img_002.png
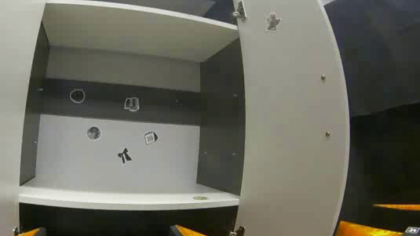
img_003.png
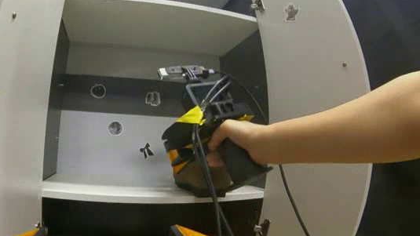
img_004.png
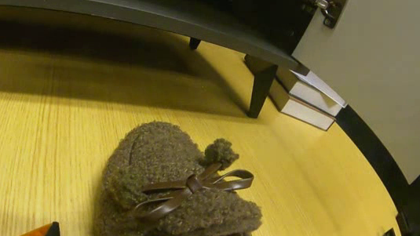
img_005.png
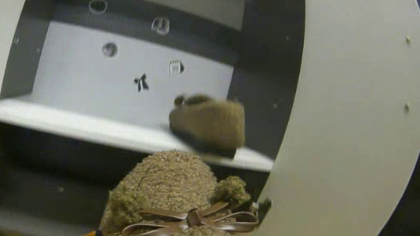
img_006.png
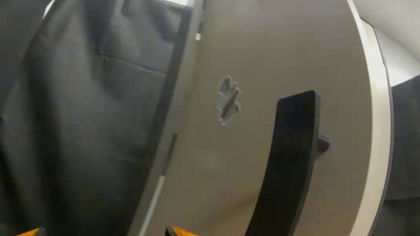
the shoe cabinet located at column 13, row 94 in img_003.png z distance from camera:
0.229 metres.
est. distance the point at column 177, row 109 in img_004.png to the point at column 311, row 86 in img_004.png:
0.248 metres.
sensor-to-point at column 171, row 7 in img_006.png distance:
1.073 metres.
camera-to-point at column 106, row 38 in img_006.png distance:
0.910 metres.
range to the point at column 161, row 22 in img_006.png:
1.032 metres.
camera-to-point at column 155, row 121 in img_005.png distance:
0.618 metres.
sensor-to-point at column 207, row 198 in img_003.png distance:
0.524 metres.
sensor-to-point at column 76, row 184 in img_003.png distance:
0.506 metres.
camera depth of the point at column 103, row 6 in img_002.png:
0.489 metres.
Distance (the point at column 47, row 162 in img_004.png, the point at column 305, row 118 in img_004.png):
0.405 metres.
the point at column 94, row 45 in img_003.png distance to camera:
0.676 metres.
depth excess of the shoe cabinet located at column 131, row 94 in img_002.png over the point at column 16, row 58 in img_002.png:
0.400 metres.
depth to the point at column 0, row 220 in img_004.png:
0.096 metres.
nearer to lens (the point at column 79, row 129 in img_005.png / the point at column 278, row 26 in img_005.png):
The point at column 79, row 129 in img_005.png.
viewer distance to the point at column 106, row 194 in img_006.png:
0.750 metres.
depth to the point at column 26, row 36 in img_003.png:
0.254 metres.
